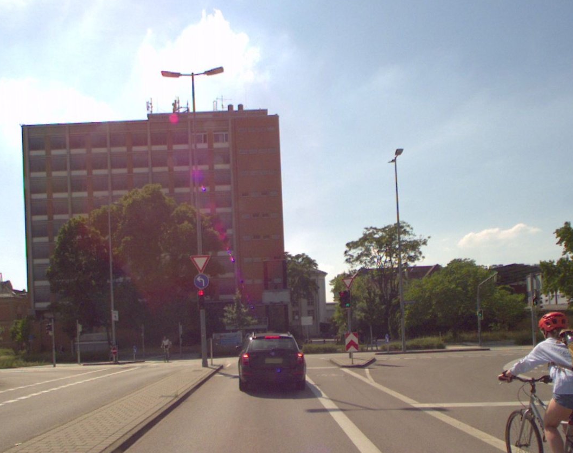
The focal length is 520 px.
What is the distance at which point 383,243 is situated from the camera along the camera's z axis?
75932 mm

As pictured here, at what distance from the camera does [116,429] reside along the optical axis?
704cm

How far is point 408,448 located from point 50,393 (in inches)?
447

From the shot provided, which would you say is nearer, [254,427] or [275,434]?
[275,434]

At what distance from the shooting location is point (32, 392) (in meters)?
14.5

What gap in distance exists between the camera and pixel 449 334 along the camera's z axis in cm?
5486

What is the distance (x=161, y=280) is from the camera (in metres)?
58.1

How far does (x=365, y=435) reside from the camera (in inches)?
277

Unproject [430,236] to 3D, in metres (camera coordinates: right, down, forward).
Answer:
(20.41, 1.72, 77.29)

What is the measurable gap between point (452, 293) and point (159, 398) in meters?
43.2

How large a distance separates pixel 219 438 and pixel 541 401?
420cm

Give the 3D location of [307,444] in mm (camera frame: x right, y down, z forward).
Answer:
(270, 2783, 6497)

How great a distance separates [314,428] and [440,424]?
2059mm

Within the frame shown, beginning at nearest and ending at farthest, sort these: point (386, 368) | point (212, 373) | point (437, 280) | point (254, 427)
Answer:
point (254, 427)
point (212, 373)
point (386, 368)
point (437, 280)

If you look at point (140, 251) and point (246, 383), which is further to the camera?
point (140, 251)

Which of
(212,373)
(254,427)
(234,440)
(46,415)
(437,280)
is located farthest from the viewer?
(437,280)

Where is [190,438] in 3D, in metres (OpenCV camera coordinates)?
(-1.35, 2.90, 6.90)

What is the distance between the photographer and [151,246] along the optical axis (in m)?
59.7

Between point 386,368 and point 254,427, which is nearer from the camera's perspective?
point 254,427

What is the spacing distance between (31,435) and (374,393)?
7.56 m

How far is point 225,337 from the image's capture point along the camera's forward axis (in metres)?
57.7

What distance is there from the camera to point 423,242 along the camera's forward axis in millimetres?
76999

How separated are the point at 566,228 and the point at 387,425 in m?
54.8
